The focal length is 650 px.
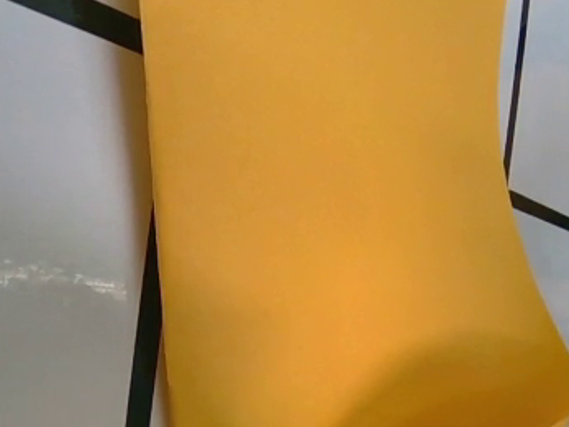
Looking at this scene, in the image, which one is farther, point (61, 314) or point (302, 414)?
point (302, 414)

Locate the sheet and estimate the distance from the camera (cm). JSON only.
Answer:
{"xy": [336, 215], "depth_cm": 10.7}

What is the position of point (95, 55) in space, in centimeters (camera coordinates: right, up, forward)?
(-2.2, 1.8, 7.6)

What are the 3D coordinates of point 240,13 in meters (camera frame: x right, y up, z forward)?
(-0.006, 0.027, 0.092)

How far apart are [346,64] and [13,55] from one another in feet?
0.185

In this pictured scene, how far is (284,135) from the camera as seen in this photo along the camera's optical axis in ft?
0.322

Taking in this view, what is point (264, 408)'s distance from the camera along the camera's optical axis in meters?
0.095

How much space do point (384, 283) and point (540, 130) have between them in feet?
0.272

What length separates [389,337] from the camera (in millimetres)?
117

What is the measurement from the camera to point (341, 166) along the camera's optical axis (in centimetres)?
10.8

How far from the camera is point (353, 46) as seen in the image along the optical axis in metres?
0.110

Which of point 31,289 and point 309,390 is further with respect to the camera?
point 309,390

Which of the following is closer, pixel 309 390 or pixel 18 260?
pixel 18 260

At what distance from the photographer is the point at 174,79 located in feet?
0.276

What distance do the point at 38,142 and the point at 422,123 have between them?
76 millimetres

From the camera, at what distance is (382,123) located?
0.381ft

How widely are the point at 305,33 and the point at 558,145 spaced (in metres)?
0.110

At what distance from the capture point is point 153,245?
0.083 metres
